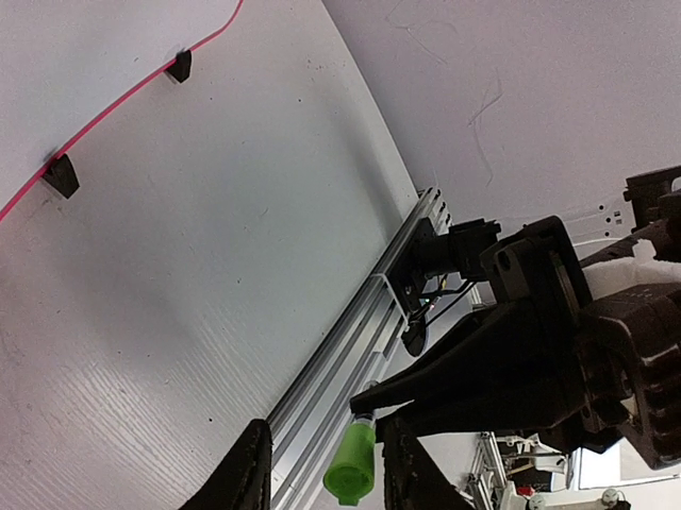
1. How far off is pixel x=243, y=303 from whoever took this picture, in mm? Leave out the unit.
314
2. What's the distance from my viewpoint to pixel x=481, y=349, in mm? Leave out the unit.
122
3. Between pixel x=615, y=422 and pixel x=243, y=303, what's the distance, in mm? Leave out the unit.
287
